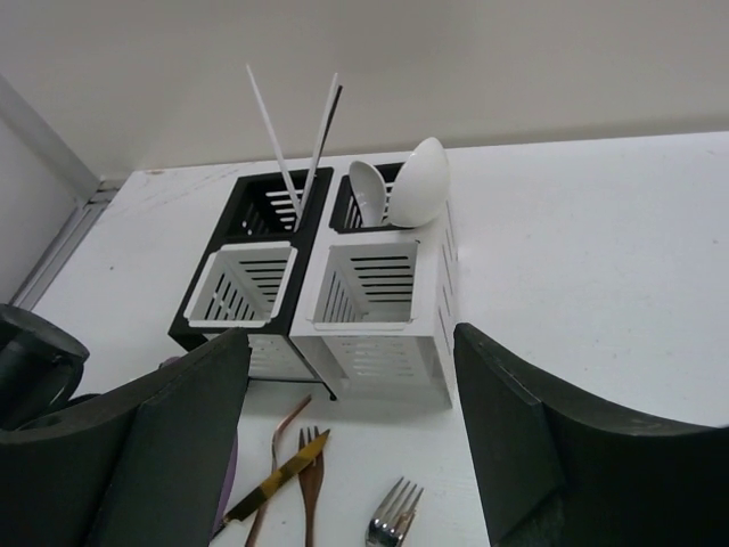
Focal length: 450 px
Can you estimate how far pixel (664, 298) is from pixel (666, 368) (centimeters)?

7.3 cm

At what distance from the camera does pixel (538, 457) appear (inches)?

3.0 in

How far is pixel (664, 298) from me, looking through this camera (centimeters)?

41.3 cm

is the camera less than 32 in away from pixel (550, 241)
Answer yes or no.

yes

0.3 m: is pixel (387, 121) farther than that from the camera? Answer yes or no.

yes

